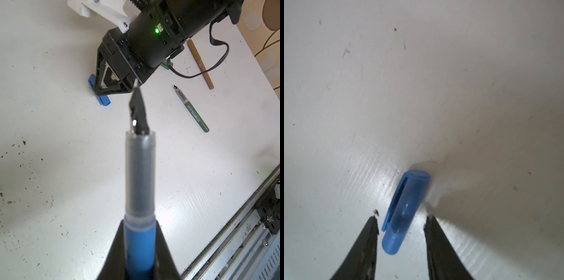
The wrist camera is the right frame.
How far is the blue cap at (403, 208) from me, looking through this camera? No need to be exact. 10 centimeters
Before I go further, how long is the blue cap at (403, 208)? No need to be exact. 6 centimeters
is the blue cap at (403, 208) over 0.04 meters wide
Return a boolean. false
